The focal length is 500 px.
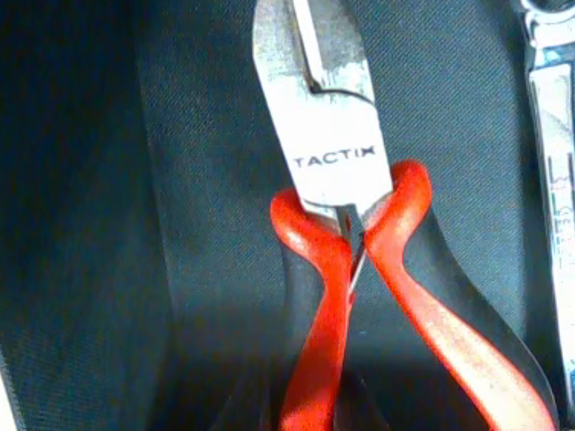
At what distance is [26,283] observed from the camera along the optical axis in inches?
4.07

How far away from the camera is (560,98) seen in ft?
0.432

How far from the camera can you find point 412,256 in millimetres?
79

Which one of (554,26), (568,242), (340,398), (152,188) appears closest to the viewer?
(340,398)

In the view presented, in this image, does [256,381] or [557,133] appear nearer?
[256,381]

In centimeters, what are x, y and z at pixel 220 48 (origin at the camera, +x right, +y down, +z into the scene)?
(-2.0, -5.0, 14.8)

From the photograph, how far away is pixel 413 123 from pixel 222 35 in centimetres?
6.2

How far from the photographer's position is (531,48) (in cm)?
12.5

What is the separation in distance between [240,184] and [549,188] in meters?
0.093

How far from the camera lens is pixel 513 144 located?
0.471 feet

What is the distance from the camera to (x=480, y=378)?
8.3cm

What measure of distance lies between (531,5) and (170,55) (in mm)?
100

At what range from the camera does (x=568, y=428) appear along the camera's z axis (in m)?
0.163

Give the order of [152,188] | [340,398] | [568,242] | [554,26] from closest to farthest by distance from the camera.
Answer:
[340,398] < [554,26] < [568,242] < [152,188]

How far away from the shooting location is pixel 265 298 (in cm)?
17.4

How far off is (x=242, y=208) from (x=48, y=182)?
0.216ft

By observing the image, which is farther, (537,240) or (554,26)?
(537,240)

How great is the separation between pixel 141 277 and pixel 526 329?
4.98 inches

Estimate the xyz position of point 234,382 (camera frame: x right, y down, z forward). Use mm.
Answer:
(-20, 63, 188)

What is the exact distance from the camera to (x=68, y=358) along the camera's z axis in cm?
11.7

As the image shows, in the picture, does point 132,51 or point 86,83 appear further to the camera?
point 132,51

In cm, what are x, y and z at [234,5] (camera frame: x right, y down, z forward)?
(-1.5, -6.1, 14.3)
